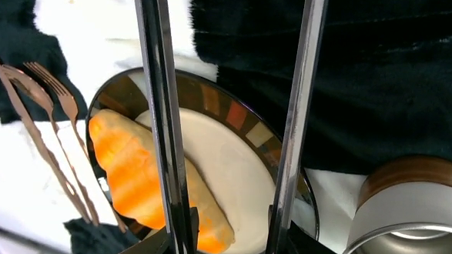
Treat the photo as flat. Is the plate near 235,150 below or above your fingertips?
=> above
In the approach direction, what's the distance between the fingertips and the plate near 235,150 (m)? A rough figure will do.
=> 0.08
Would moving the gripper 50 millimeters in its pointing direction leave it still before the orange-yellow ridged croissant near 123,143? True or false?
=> true
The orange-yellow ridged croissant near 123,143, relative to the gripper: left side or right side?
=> left
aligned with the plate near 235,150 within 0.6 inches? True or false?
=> false
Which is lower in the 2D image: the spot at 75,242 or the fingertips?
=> the spot at 75,242
